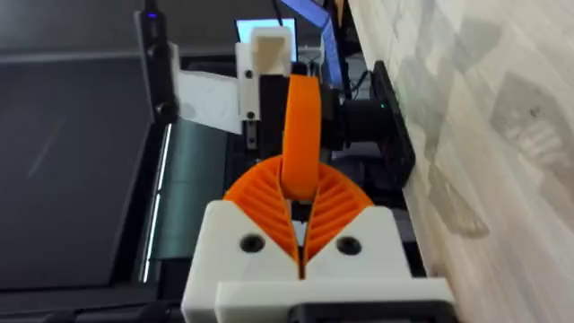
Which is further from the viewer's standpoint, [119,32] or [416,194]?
[119,32]

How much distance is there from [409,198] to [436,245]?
0.273 feet

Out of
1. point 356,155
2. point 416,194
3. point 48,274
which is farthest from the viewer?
point 48,274

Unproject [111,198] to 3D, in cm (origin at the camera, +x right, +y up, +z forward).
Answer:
(-147.7, -34.5, 270.2)

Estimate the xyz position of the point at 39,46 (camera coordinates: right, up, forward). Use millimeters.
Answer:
(-2868, 1267, 3743)

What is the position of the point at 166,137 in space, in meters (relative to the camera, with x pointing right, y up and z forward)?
(-1.304, 0.201, 3.436)

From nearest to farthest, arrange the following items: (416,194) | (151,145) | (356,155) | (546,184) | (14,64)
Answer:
1. (546,184)
2. (416,194)
3. (356,155)
4. (151,145)
5. (14,64)

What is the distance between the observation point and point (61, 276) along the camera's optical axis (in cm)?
235.7

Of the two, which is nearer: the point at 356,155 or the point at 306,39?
the point at 356,155

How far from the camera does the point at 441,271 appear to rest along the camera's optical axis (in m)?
0.333

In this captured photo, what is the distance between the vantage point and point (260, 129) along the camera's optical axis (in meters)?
0.333

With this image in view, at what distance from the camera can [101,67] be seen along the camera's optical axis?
3.681 m

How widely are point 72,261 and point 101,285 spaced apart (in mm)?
331

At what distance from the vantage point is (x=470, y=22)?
0.855 feet

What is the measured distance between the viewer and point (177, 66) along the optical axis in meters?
0.368

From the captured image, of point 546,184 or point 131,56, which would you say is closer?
point 546,184

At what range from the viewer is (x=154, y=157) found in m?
3.134

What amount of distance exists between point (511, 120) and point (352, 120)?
239 millimetres

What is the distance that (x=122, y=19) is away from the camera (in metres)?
3.491

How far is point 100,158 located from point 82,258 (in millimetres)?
926

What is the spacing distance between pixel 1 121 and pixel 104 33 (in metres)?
1.348

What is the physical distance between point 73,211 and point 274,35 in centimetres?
300.8

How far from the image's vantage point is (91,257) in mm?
2425
